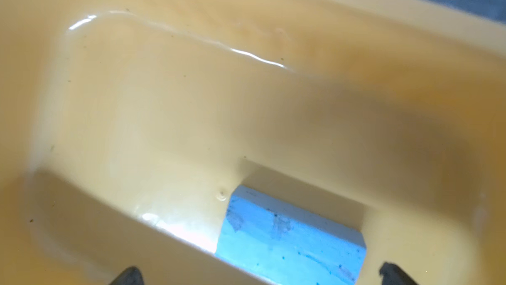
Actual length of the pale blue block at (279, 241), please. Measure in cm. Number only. 5.9
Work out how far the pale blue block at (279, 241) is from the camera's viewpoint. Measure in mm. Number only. 119
